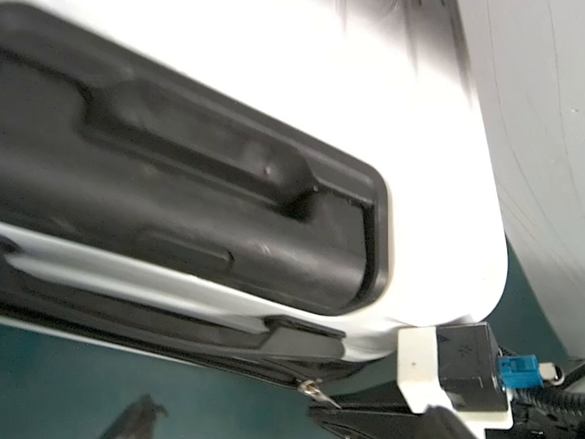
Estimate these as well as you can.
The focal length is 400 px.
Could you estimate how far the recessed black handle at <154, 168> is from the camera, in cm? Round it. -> 15 centimeters.
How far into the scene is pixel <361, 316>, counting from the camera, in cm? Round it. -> 19 centimeters.
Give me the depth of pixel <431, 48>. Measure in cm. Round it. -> 27 centimeters.
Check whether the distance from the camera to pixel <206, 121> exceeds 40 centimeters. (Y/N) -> N.
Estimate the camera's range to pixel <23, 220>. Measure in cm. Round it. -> 13 centimeters.
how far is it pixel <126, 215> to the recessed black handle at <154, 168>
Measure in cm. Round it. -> 2 centimeters.
